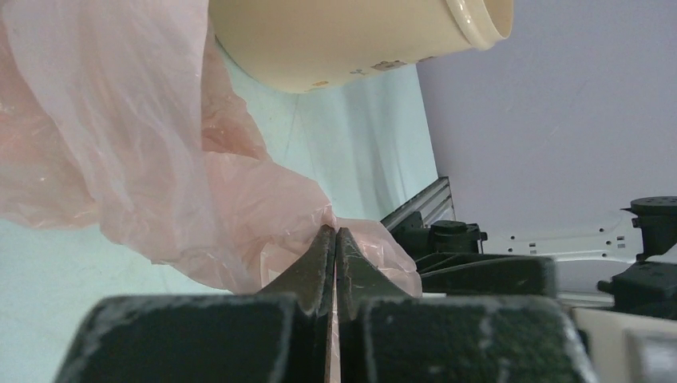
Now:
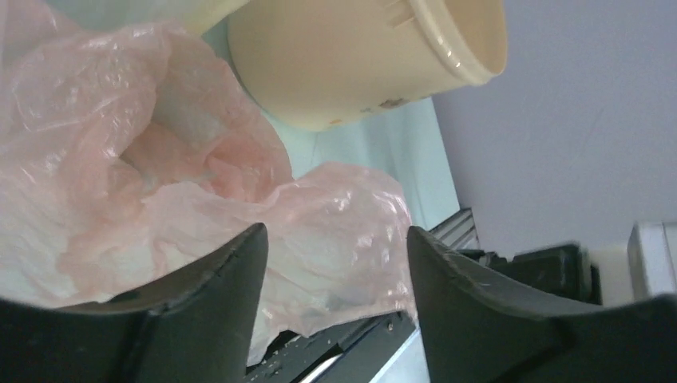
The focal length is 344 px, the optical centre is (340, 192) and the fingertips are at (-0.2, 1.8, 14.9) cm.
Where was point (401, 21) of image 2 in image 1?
out of view
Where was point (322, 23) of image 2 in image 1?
out of view
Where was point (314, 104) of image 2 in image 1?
[298, 63]
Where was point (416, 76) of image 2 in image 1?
[419, 36]
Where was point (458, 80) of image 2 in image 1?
[464, 42]
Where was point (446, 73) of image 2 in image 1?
[454, 33]
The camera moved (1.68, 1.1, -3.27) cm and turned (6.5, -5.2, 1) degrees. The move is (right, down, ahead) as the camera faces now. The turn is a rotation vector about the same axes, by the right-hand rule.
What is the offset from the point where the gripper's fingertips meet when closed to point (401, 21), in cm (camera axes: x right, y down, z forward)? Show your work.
Same point in image 1: out of view, so can't triangulate
Estimated depth ≈ 26.3 cm
Right of the camera = (x - centre x) · depth / focal length = (401 - 340) · 26.3 / 344 = 4.7 cm
Down from the camera = (y - centre y) · depth / focal length = (21 - 192) · 26.3 / 344 = -13.1 cm
From the fingertips = (right, down, depth) - fingertips = (4.7, -13.1, 26.3) - (-0.2, 1.8, 14.9) = (4.9, -14.9, 11.4) cm
Would the fingertips close on that exact spot? no
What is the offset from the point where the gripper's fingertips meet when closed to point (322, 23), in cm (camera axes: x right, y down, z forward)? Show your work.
Same point in image 1: out of view, so can't triangulate
Estimated depth ≈ 29.7 cm
Right of the camera = (x - centre x) · depth / focal length = (322 - 340) · 29.7 / 344 = -1.6 cm
Down from the camera = (y - centre y) · depth / focal length = (23 - 192) · 29.7 / 344 = -14.6 cm
From the fingertips = (right, down, depth) - fingertips = (-1.6, -14.6, 29.7) - (-0.2, 1.8, 14.9) = (-1.4, -16.4, 14.8) cm
Would the fingertips close on that exact spot? no
